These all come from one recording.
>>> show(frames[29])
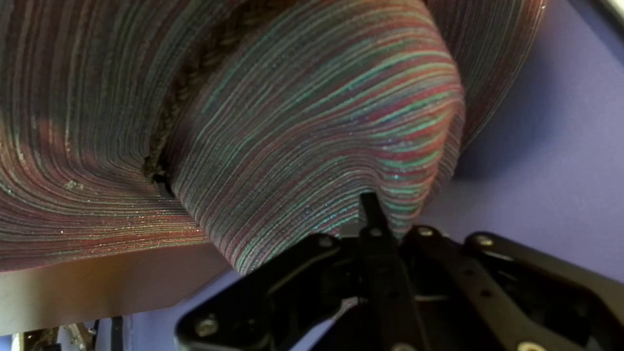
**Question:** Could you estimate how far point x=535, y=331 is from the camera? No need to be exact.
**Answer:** 7 cm

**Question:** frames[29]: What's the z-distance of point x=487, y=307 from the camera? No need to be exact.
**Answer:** 8 cm

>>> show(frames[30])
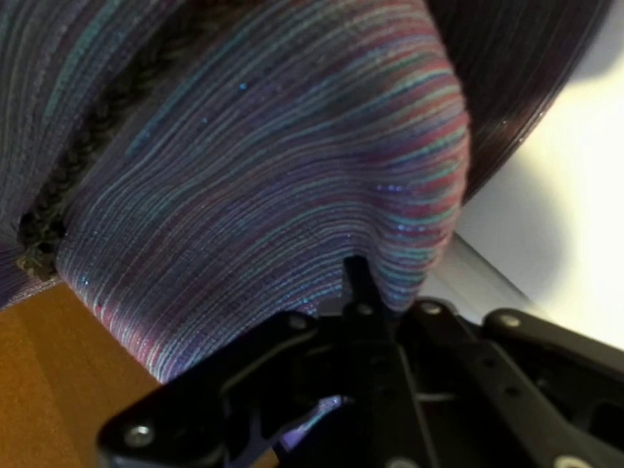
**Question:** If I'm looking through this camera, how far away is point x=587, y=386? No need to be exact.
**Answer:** 11 cm

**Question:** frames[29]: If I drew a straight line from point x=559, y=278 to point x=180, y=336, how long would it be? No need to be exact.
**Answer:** 10 cm

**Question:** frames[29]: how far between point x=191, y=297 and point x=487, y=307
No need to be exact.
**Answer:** 61 cm

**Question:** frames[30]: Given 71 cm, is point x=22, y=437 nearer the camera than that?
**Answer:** yes

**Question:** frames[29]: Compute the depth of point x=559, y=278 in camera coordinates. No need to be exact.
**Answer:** 10 cm

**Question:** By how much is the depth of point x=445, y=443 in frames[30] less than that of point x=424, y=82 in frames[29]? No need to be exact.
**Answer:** 4 cm

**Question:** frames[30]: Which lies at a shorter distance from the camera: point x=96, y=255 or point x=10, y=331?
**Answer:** point x=96, y=255

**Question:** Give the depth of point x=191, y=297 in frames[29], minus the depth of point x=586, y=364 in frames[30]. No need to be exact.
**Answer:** 51 cm

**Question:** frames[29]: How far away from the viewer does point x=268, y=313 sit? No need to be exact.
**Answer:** 9 cm

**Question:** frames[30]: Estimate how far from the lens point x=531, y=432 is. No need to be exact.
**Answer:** 8 cm

